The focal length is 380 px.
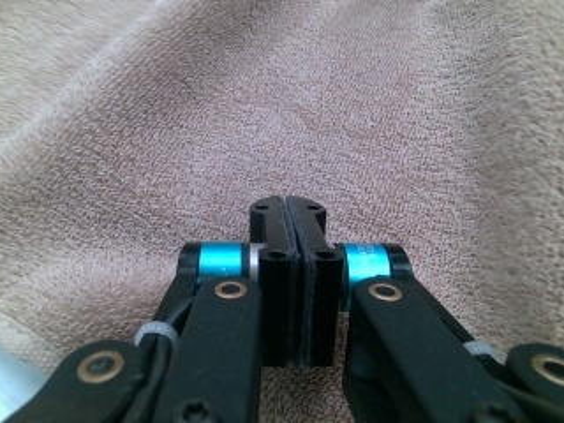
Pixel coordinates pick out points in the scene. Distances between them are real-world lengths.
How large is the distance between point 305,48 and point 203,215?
0.355 feet

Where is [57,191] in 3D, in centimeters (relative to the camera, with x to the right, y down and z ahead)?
(-7.6, -0.7, 12.2)

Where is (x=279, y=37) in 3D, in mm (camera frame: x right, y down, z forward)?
(-2, -85, 187)

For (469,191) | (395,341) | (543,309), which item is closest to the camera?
(395,341)

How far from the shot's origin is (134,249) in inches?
4.48

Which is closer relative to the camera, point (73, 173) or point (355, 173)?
point (73, 173)

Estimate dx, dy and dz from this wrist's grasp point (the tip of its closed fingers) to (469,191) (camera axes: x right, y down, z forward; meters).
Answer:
(0.070, -0.015, 0.034)

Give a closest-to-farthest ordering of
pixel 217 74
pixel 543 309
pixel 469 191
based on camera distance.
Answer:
pixel 543 309, pixel 469 191, pixel 217 74

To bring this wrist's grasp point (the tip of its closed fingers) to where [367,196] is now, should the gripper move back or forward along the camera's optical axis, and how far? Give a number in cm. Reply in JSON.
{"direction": "forward", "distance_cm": 3.0}

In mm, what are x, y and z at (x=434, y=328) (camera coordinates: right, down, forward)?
(25, 20, 66)

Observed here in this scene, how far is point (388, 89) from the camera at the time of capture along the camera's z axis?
0.595ft

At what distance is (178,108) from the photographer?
161mm

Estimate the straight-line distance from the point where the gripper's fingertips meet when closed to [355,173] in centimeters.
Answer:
5.3

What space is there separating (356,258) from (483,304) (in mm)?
55

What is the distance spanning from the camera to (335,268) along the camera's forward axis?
3.10 inches

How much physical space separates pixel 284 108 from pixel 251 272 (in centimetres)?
10.7

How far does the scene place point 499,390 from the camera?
0.178 feet

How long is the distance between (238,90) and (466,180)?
0.332 feet

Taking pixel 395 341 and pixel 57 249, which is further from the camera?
pixel 57 249

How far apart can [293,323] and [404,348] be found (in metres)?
0.027

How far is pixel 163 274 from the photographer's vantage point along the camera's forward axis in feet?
0.348

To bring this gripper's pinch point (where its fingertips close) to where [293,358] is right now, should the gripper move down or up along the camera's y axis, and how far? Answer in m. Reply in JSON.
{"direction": "down", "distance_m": 0.024}

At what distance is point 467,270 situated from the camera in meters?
0.125

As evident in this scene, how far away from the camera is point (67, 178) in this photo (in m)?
0.126

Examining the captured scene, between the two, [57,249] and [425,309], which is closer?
[425,309]

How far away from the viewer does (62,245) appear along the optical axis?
0.367ft

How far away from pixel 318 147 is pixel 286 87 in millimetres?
36
